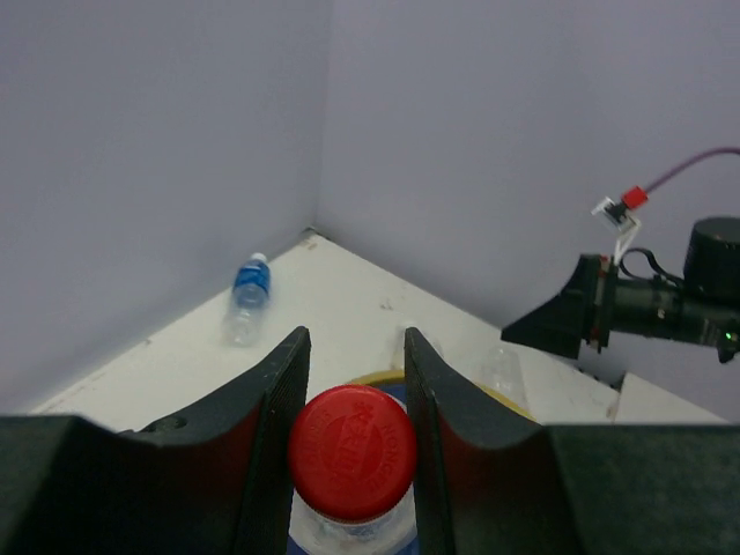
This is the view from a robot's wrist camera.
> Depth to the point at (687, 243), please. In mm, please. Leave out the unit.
687
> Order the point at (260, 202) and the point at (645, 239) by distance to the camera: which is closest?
point at (645, 239)
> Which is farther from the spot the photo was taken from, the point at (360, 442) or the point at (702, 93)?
point at (702, 93)
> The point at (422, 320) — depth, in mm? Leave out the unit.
875
